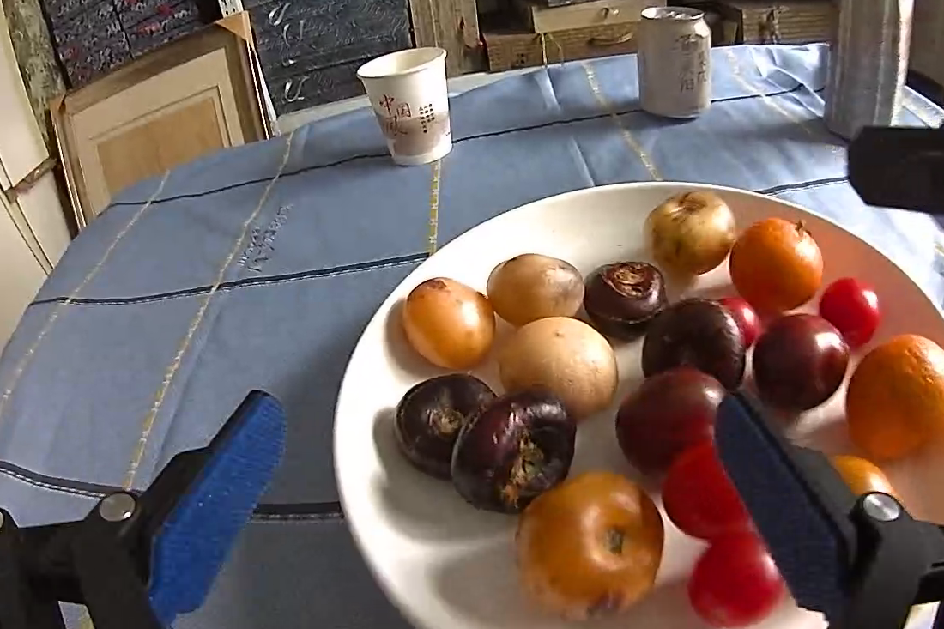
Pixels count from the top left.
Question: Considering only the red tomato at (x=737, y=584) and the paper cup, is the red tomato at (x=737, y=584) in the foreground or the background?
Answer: the foreground

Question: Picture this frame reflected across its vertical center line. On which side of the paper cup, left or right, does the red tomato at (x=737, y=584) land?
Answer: left

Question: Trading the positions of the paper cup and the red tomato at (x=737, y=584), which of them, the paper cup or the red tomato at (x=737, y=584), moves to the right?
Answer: the paper cup

